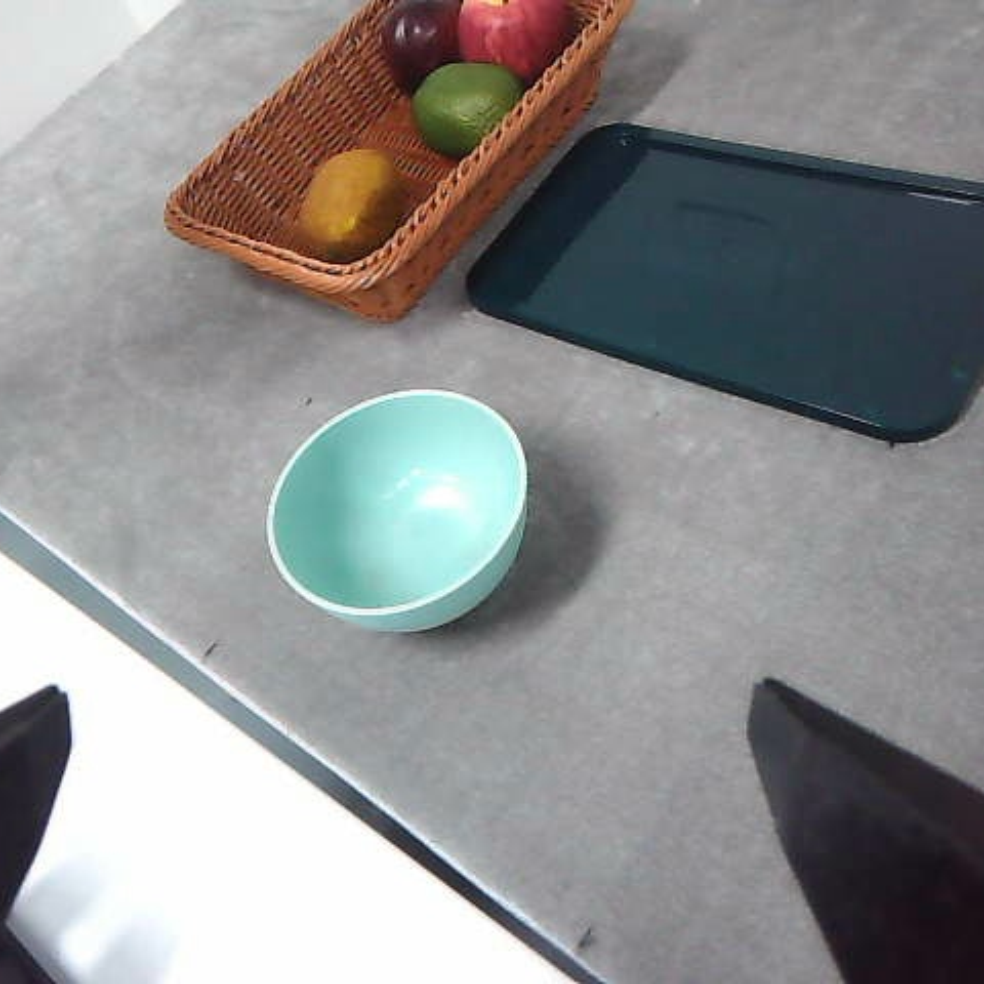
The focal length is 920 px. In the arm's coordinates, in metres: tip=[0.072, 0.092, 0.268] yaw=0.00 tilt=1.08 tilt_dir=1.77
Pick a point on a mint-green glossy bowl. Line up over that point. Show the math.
Mint-green glossy bowl: at (400, 509)
Going straight down, the gripper lands: below the picture
Gap right in the picture ≈ -0.093 m
Gap up in the picture ≈ 0.230 m
Picture right, in the arm's axes = (cos(yaw), sin(yaw)) = (cos(0.00), sin(0.00)) = (1.000, 0.000)
Picture up, in the arm's axes = (-sin(yaw), cos(yaw)) = (0.000, 1.000)
Move = gap right × picture right + gap up × picture up = -0.093 × (1.000, 0.000) + 0.230 × (0.000, 1.000) = (-0.093, 0.230) m
Target = tip + move = (0.072, 0.092) + (-0.093, 0.230) = (-0.021, 0.322) m
Length of the move = √((-0.093)² + 0.230²) = 0.248 m
Lined up to begin with (within 0.02 m)? 0.248 ≥ 0.02, so no
